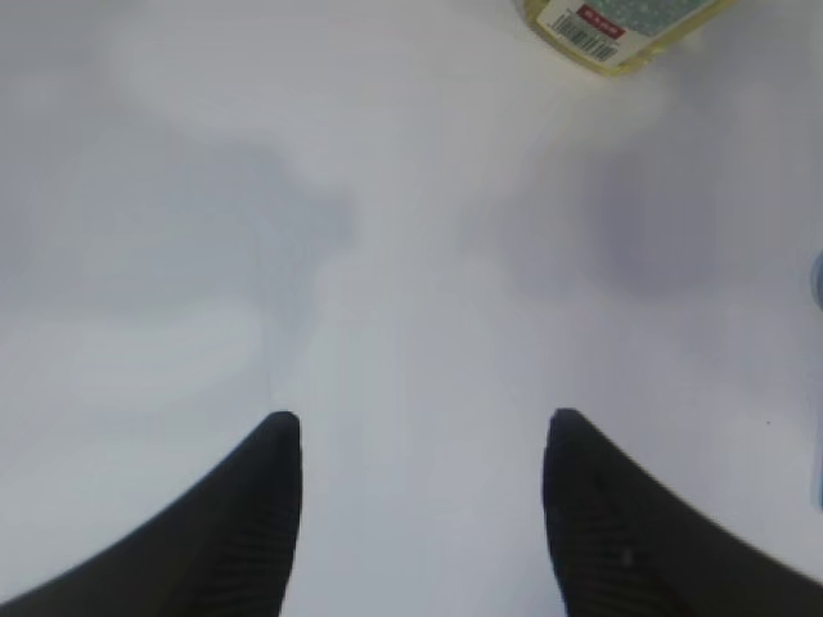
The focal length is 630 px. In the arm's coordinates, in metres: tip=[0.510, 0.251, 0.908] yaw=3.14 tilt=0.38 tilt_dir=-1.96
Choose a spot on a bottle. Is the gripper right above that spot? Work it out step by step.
Bottle: at (612, 37)
Spot straight below the gripper: (367, 359)
Offset right in the picture ≈ 0.089 m
Offset up in the picture ≈ 0.123 m
Picture right, in the arm's axes = (cos(yaw), sin(yaw)) = (cos(3.14), sin(3.14)) = (-1.000, 0.002)
Picture up, in the arm's axes = (-sin(yaw), cos(yaw)) = (-0.002, -1.000)
Move = offset right × picture right + offset up × picture up = 0.089 × (-1.000, 0.002) + 0.123 × (-0.002, -1.000) = (-0.089, -0.123) m
Target = tip + move = (0.510, 0.251) + (-0.089, -0.123) = (0.421, 0.128) m
Distance to move = √((-0.089)² + (-0.123)²) = 0.152 m
Lined up (within 0.02 m)? 0.152 ≥ 0.02, so no
